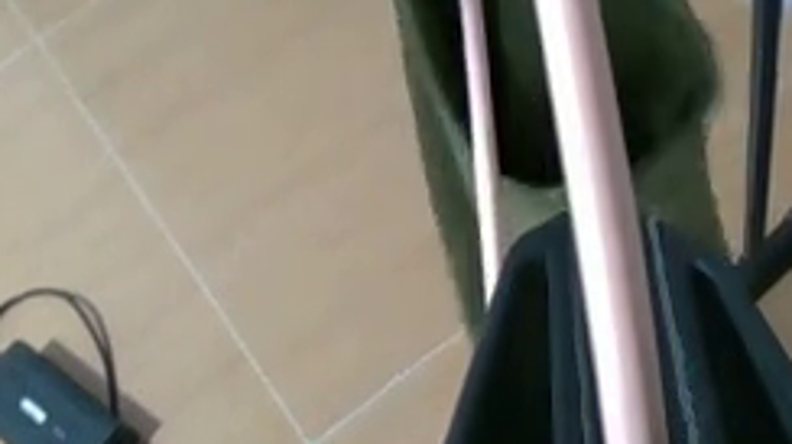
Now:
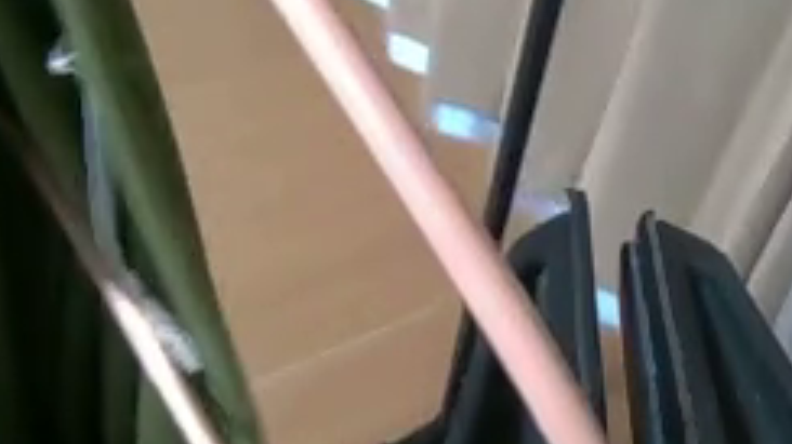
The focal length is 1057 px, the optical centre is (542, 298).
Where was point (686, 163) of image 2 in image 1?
out of view
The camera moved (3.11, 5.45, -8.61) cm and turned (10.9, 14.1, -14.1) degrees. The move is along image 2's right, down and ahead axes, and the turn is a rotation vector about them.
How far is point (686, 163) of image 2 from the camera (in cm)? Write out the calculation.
Match in image 1: out of view, so can't triangulate
Depth: about 106.9 cm
